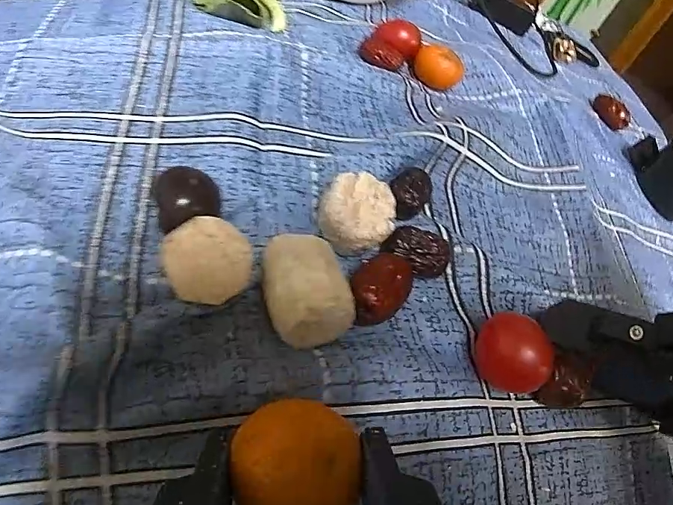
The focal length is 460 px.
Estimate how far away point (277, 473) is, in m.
0.101
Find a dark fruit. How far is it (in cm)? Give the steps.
Position in the image: (380, 284)
Endpoints: (377, 255), (387, 319)
Apparent size = sqrt((387 - 377)^2 + (319 - 255)^2) = 65 px
Real size: about 2.4 cm
Depth = focal length * real size / apparent size = 460 * 2.4 / 65 = 17.0 cm
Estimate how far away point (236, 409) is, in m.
0.140
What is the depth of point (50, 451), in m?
0.118
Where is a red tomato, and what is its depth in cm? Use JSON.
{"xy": [512, 351], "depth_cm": 14.9}
